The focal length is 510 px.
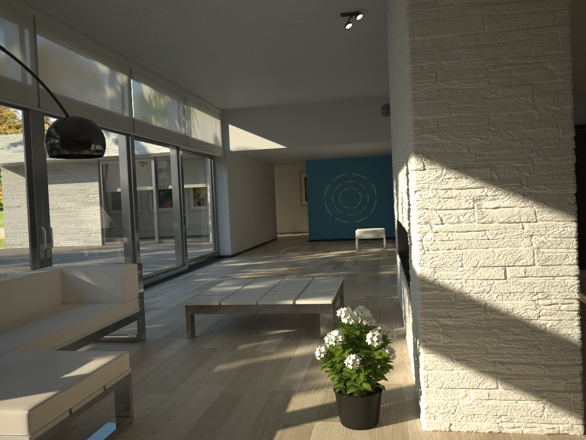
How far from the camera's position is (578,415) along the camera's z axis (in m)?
2.25

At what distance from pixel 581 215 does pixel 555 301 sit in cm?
539

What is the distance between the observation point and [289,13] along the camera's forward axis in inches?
207

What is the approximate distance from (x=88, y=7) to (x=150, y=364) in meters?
3.45

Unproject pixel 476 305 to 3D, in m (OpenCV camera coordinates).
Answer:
(0.84, 0.42, 2.31)

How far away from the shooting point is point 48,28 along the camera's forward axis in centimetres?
503

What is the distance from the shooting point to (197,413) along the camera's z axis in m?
2.69

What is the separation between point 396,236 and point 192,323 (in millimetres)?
2460

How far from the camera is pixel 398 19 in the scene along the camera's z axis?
3.05 metres

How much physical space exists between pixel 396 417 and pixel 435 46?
5.88 feet

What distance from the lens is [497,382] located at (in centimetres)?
231

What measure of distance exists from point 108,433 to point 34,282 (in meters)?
1.73

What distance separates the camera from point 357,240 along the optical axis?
1109cm

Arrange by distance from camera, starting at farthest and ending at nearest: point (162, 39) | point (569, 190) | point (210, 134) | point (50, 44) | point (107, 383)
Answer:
point (210, 134) → point (162, 39) → point (50, 44) → point (107, 383) → point (569, 190)

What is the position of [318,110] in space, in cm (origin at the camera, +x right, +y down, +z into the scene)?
(51, -206, 1013)

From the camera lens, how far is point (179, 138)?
823 centimetres

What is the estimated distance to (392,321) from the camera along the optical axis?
4.50m

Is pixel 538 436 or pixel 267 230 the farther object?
pixel 267 230

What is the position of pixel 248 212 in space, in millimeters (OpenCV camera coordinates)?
(-1063, -28, 12008)

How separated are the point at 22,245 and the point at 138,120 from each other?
271 centimetres

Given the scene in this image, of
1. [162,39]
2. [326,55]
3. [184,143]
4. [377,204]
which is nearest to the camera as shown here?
[162,39]

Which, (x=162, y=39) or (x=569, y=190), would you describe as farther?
(x=162, y=39)

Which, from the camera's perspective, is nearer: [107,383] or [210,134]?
[107,383]
